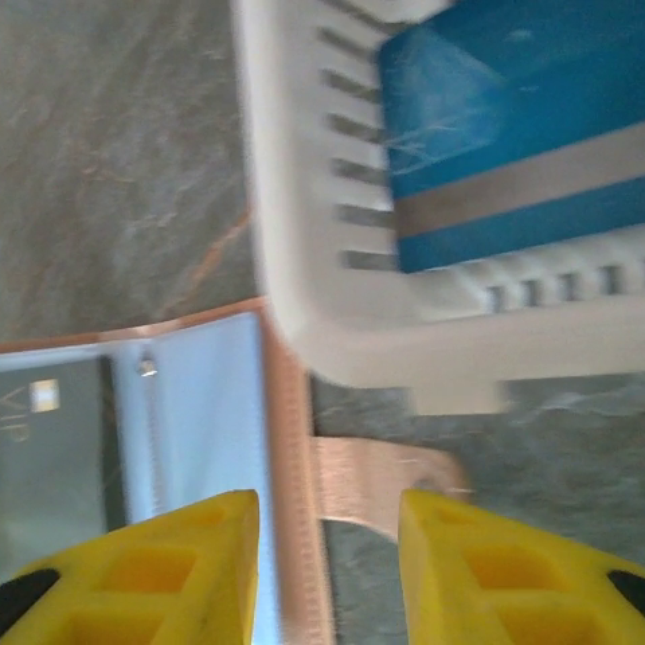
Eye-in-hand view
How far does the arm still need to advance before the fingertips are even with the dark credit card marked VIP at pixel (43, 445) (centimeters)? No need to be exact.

Approx. 8 centimeters.

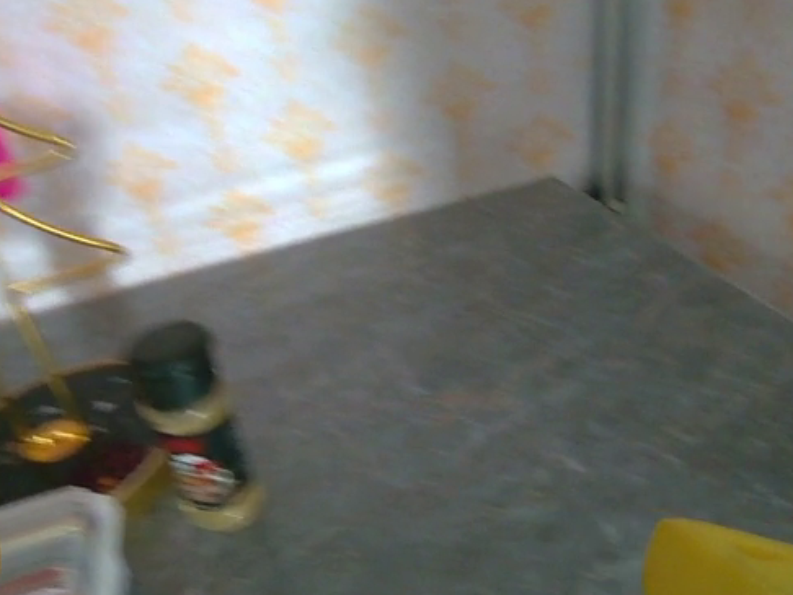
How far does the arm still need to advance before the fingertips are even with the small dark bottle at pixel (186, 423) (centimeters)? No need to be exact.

Approx. 17 centimeters.

